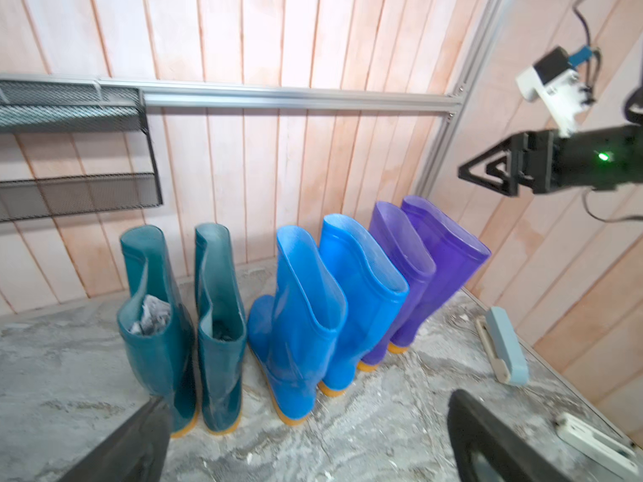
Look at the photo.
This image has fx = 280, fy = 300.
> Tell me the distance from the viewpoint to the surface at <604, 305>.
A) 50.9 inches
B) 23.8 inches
B)
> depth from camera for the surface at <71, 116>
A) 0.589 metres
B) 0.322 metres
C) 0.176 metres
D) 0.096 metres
B)
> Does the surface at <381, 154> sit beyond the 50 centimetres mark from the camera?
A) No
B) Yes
B)
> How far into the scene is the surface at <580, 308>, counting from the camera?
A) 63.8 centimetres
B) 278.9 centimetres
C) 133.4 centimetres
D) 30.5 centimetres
A)
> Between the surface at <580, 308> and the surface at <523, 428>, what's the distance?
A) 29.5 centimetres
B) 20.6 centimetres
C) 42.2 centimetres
A)
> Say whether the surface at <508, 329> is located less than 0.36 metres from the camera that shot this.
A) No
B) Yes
A)
